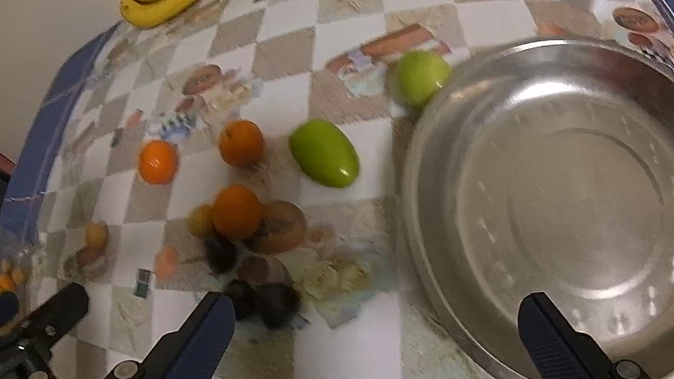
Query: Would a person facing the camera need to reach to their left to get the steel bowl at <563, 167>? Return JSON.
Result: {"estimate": "yes"}
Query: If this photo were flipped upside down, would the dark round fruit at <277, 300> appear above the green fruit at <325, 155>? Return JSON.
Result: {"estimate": "yes"}
